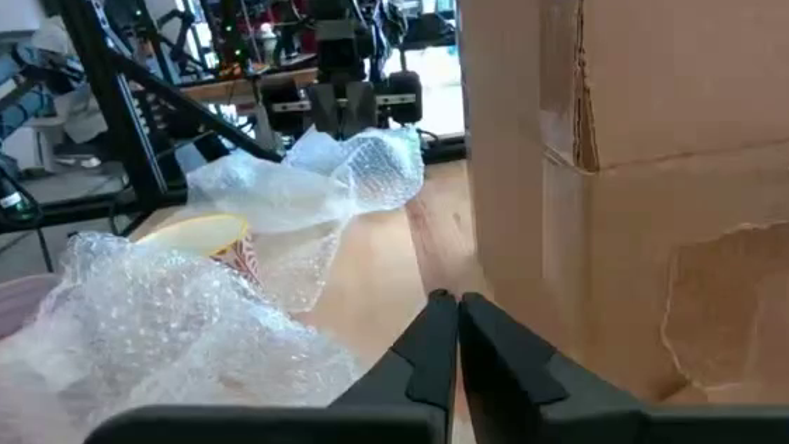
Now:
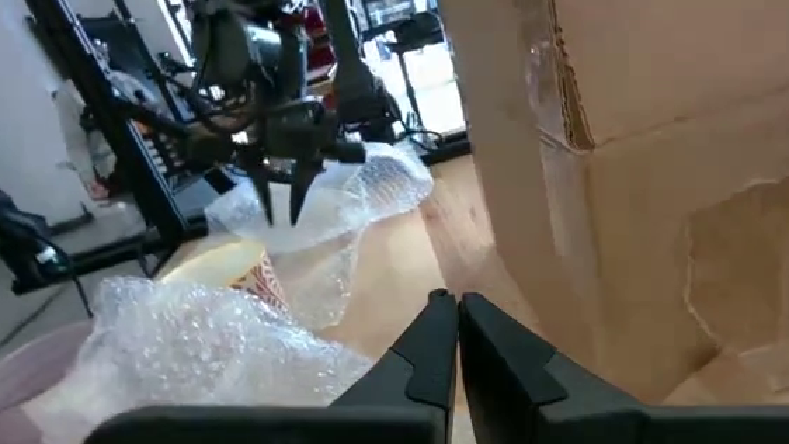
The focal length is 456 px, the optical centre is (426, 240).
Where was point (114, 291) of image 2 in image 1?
[89, 246]
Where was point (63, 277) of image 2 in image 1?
[27, 225]
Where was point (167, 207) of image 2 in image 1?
[148, 168]
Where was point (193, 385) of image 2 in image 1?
[157, 353]
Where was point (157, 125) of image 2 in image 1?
[150, 84]
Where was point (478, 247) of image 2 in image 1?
[459, 253]
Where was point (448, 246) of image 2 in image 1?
[429, 248]
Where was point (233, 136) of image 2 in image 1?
[222, 108]
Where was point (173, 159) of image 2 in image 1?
[156, 121]
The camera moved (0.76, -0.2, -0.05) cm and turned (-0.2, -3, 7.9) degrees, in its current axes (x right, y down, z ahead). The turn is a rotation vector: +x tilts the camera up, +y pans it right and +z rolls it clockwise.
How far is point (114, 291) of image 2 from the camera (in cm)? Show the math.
Same point in image 1: (89, 246)
Lens distortion: small
With the camera's turn undone = (89, 246) rotated by (0.2, 3, -7.9) degrees = (128, 287)
Disparity in x = 128 − 114 = 14 px
Pixels from centre = 128 − 426 = -298 px
Depth = (focal length × move right − pixels from centre × move ahead) / disparity = (456 × 0.76 − (-298) × (-0.05)) / 14 = (346.56 − 14.9) / 14 = 331.66 / 14 = 23.7 cm
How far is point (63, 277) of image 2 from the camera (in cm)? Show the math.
Same point in image 1: (27, 225)
Lens distortion: small
With the camera's turn undone = (27, 225) rotated by (0.2, 3, -7.9) degrees = (69, 275)
Disparity in x = 69 − 63 = 6 px, too small to triangulate
Estimated depth ≈ 68.2 cm
